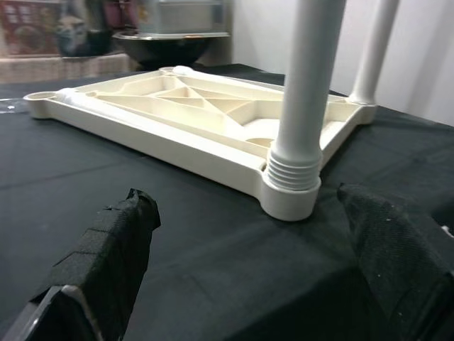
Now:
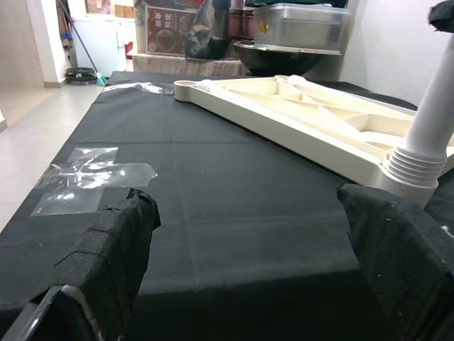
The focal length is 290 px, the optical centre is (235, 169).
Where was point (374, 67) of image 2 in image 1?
[263, 46]
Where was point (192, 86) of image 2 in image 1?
[48, 98]
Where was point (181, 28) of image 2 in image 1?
[45, 22]
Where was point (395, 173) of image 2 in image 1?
[274, 182]
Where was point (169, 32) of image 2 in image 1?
[32, 28]
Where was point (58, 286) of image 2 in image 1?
on the gripper
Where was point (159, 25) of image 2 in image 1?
[15, 21]
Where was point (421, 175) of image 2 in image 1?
[297, 181]
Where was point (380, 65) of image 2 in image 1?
[267, 44]
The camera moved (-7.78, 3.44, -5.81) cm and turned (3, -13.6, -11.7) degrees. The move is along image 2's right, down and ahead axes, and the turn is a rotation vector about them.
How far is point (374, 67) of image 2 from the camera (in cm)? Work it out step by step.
In image 1: (263, 46)
Lens distortion: small
Without the rotation = (263, 46) rotated by (-3, 13.6, 11.7) degrees = (358, 72)
Shift in x = 358 − 374 = -16 px
Pixels from centre = 358 − 235 = 123 px
Depth = (focal length × move right − pixels from centre × move ahead) / shift = (290 × (-7.78) − 123 × (-5.81)) / (-16) = (-2256.2 − (-714.63)) / (-16) = -1541.57 / (-16) = 96.3 cm
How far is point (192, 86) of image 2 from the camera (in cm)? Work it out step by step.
In image 1: (48, 98)
Lens distortion: small
Without the rotation = (48, 98) rotated by (-3, 13.6, 11.7) degrees = (149, 95)
Shift in x = 149 − 192 = -43 px
Pixels from centre = 149 − 235 = -86 px
Depth = (focal length × move right − pixels from centre × move ahead) / shift = (290 × (-7.78) − (-86) × (-5.81)) / (-43) = (-2256.2 − 499.66) / (-43) = -2755.86 / (-43) = 64.1 cm
